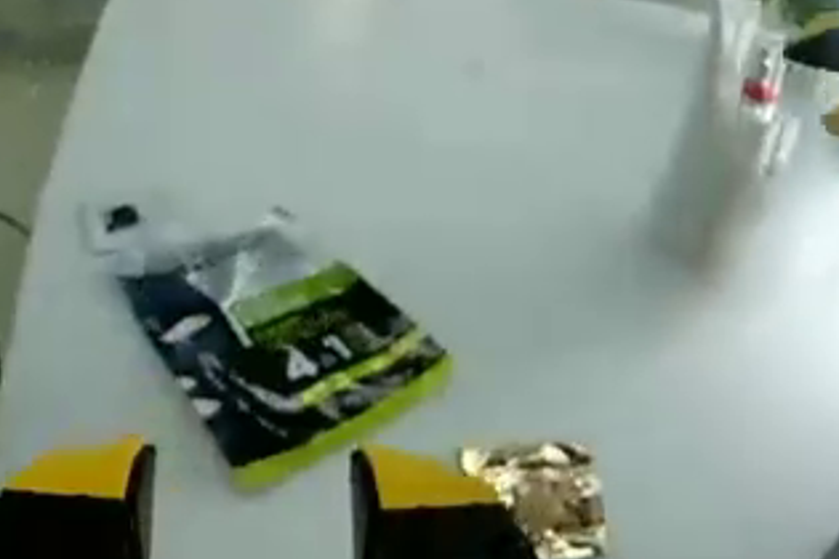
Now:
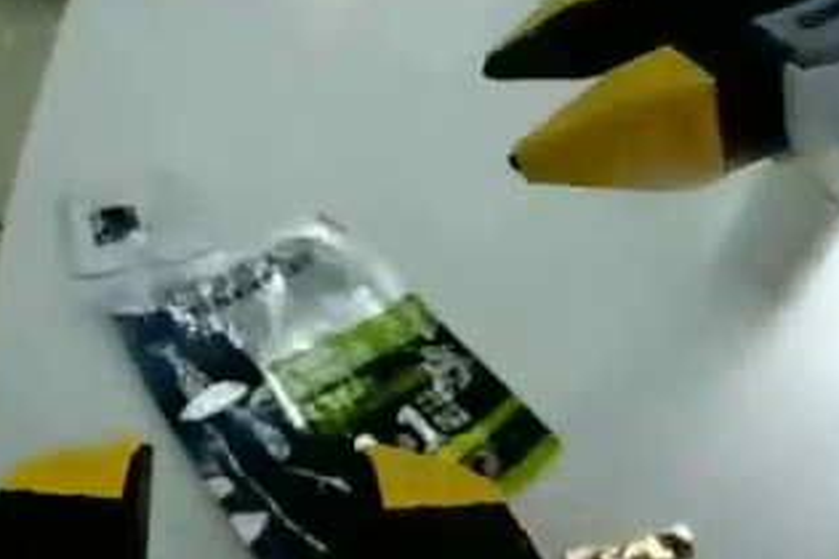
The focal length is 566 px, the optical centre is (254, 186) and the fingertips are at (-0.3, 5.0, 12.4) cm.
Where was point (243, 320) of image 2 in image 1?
[212, 278]
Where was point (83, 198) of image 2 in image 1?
[97, 204]
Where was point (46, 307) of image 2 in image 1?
[68, 273]
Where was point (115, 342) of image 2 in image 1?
[118, 294]
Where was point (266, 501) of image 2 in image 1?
[218, 392]
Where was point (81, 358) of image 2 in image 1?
[92, 304]
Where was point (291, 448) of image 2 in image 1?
[240, 358]
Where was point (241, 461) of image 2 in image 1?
[202, 366]
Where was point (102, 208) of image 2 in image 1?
[112, 208]
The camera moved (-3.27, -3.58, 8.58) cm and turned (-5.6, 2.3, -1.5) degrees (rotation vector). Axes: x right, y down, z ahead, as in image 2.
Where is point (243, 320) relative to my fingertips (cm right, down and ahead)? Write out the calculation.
Match in image 1: (212, 278)
Lens distortion: small
Without the rotation = (212, 278) rotated by (5.6, -2.3, 1.5) degrees = (188, 221)
Shift in y = 221 - 320 = -99 px
Pixels from centre = 221 - 186 = 35 px
Depth = (focal length * move down - pixels from centre * move ahead) / shift = (566 * (-3.58) - 35 * 8.58) / (-99) = (-2026.28 - 300.3) / (-99) = -2326.58 / (-99) = 23.5 cm
Right of the camera = (x - centre x) * depth / focal length = (243 - 254) * 23.5 / 566 = -0.5 cm
Down from the camera = (y - centre y) * depth / focal length = (320 - 186) * 23.5 / 566 = 5.6 cm
From the fingertips = (right, down, depth) - fingertips = (-0.5, 5.6, 23.5) - (-0.3, 5.0, 12.4) = (-0.2, 0.6, 11.1) cm
Would closing now pinch that exact spot? no
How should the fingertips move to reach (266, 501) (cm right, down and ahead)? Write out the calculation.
Match in image 1: (218, 392)
Lens distortion: too large to triangulate
Estimated depth ~ 16.8 cm
Right of the camera ~ 0.4 cm
Down from the camera ~ 10.5 cm
From the fingertips = (right, down, depth) - fingertips = (0.4, 10.5, 16.8) - (-0.3, 5.0, 12.4) = (0.7, 5.5, 4.4) cm
Would closing now pinch that exact spot? no
